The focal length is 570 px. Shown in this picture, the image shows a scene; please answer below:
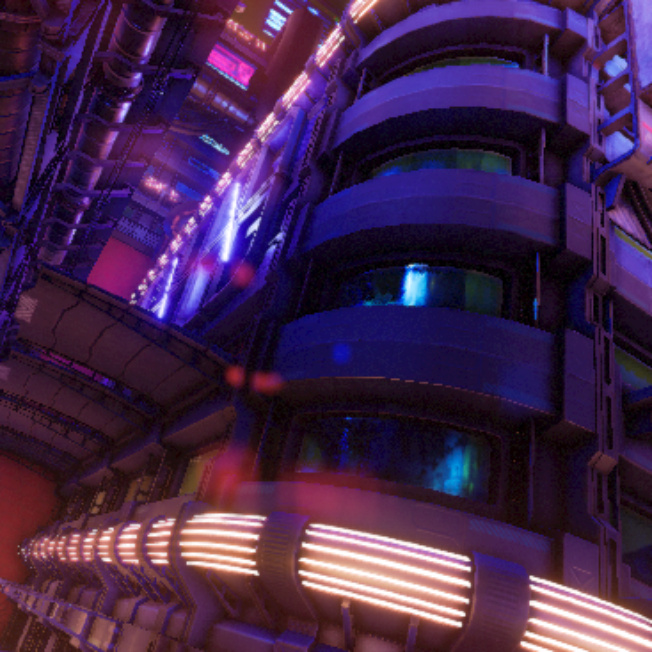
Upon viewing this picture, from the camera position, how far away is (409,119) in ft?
38.9

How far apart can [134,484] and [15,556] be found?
11.5 metres

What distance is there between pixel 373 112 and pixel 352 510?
851cm

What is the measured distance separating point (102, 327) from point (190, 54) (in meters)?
6.28

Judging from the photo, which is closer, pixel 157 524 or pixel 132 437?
pixel 157 524

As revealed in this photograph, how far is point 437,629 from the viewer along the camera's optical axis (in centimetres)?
652

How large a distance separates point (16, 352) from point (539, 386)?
11.7m

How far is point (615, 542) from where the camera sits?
25.5ft

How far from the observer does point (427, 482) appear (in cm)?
833

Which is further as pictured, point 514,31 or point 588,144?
point 514,31

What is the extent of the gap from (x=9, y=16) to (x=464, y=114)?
815 cm

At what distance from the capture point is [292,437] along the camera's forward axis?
9.49 metres

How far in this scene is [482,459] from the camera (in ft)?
28.4

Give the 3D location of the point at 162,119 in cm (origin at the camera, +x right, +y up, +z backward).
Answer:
(-414, 513, -1375)

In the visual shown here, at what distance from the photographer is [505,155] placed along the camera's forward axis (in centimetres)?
1190

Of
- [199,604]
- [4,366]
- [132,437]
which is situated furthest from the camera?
[132,437]

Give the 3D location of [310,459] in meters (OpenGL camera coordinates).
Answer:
(-0.33, -2.15, -9.21)

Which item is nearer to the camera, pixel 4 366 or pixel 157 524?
pixel 157 524

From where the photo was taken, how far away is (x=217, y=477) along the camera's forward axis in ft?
30.1

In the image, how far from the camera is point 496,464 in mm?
8509

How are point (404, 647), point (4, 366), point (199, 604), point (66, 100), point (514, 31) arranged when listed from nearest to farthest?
point (404, 647)
point (199, 604)
point (66, 100)
point (514, 31)
point (4, 366)

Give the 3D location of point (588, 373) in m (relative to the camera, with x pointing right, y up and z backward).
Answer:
(3.65, -0.69, -8.83)

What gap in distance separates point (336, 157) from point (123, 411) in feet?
27.7
